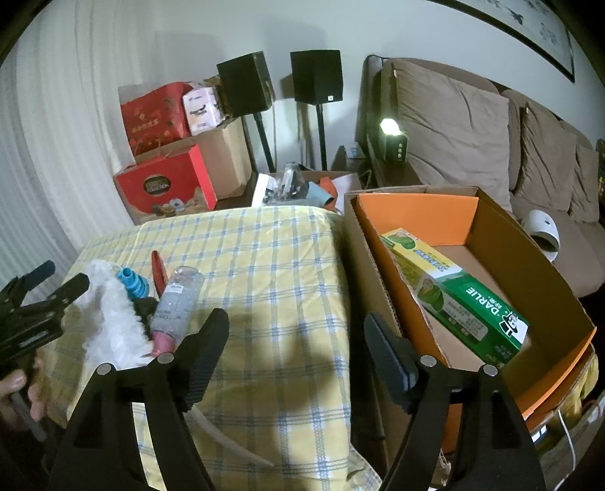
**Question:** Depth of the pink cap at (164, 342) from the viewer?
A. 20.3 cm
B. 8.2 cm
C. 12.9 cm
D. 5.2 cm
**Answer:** A.

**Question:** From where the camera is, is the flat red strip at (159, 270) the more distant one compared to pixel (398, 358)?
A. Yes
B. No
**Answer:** A.

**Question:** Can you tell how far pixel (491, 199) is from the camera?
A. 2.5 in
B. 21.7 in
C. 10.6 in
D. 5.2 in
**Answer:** C.

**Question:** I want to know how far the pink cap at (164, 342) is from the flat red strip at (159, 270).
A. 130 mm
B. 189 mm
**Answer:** A.

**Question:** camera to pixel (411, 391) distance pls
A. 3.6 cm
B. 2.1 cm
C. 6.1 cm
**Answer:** C.

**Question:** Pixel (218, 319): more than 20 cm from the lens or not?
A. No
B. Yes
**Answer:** A.

